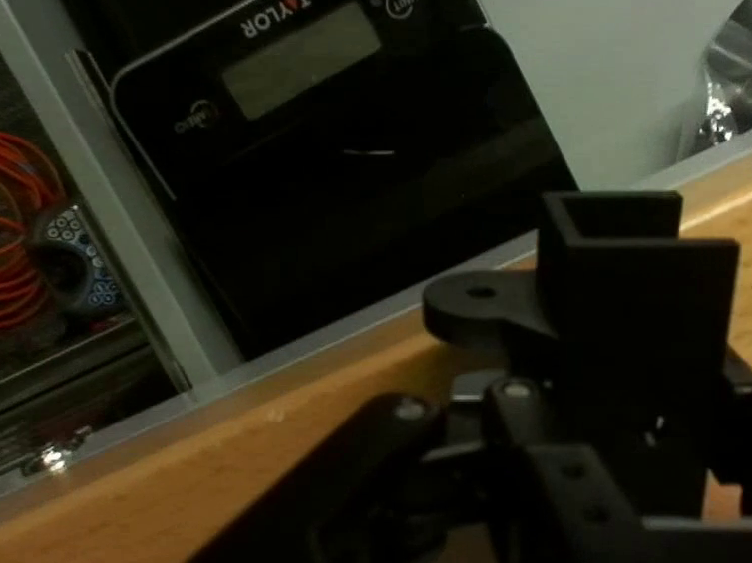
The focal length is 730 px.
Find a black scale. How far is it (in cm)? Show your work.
Position in the image: (332, 118)
Edges: (177, 229), (508, 49)
Apparent span = √((508 − 177)² + (229 − 49)²) = 377 px
Physical span ≈ 15.1 cm
Distance = focal length × physical span / apparent span = 730 × 15.1 / 377 = 29.2 cm
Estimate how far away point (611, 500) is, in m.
0.091
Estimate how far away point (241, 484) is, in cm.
20.0
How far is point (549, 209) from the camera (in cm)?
14.7
